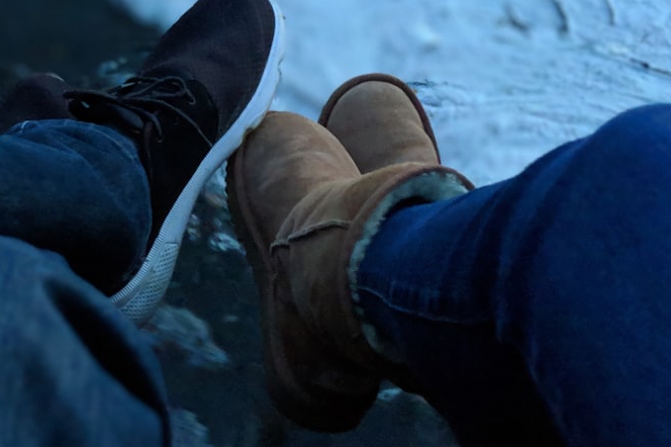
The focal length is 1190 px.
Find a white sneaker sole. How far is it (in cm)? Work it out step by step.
Position in the image: (178, 217)
Endpoints: (129, 318), (281, 14)
Size in pixels = √((281 − 129)² + (318 − 14)²) = 340 px
Real size ≈ 25.5 cm
Depth = focal length × real size / size in pixels = 1190 × 25.5 / 340 = 89.2 cm
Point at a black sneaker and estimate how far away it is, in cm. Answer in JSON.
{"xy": [190, 115], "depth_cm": 93.1}
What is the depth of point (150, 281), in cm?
86.6
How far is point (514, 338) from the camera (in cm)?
63.5
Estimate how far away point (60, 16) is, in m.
1.04
